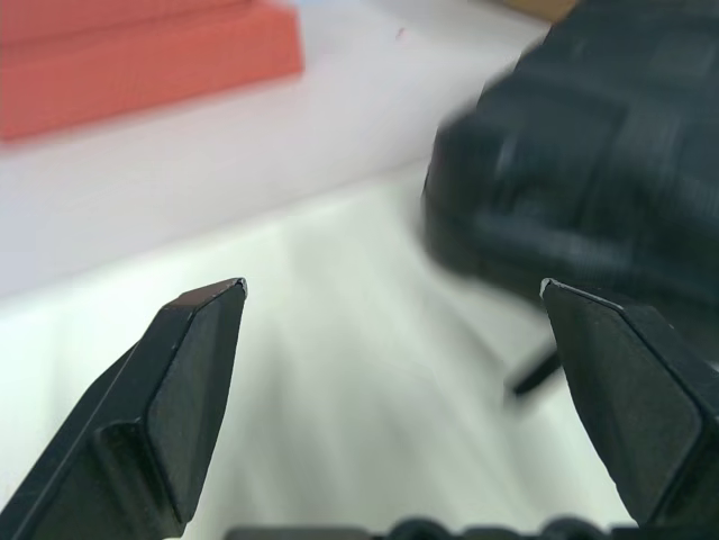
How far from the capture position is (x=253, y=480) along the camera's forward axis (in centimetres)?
11.8

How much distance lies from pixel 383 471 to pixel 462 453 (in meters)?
0.022

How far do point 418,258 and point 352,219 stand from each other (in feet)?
0.117

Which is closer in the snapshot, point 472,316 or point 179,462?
point 179,462

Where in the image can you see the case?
[595,169]

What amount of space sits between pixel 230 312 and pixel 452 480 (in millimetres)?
74

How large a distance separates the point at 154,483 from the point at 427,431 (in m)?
0.082

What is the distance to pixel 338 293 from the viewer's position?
165 millimetres

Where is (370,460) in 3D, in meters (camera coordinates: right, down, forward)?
(0.003, 0.052, 0.122)

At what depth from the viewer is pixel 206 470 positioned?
7.7 centimetres

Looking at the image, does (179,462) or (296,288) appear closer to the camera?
(179,462)

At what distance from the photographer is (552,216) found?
0.158 m

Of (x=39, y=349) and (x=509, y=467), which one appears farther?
(x=39, y=349)

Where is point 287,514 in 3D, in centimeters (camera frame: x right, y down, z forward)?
(-1.9, 6.2, 11.2)

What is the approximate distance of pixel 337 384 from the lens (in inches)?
5.47

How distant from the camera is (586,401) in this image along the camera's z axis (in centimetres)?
8.4

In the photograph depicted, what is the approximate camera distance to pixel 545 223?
0.161 meters

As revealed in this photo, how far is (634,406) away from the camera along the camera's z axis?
7.1cm
